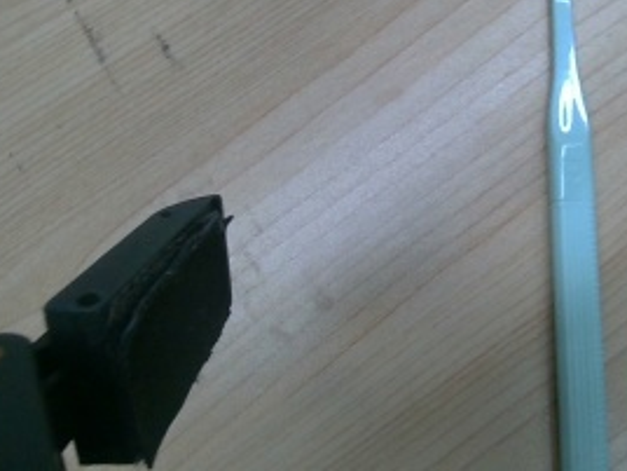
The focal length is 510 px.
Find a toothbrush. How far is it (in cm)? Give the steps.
Pixel: (572, 261)
Opposite edges: (550, 190), (592, 189)
Apparent size = √((592 − 550)² + (190 − 189)²) = 42 px
Real size ≈ 1.2 cm
Depth = focal length × real size ÷ apparent size = 510 × 1.2 ÷ 42 = 14.6 cm
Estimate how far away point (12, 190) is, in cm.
17.2
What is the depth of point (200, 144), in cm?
16.8
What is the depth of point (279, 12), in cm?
17.3
